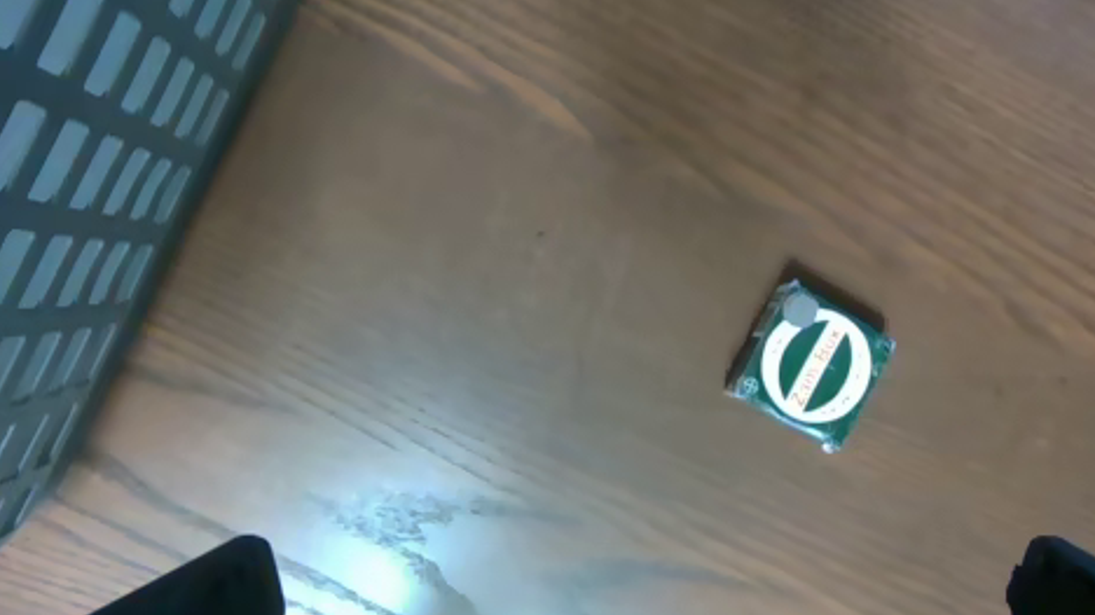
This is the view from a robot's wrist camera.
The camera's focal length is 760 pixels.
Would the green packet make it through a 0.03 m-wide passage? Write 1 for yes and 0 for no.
0
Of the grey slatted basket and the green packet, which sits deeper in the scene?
I'd go with the green packet.
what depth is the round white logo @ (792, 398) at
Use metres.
It's 0.376 m away.
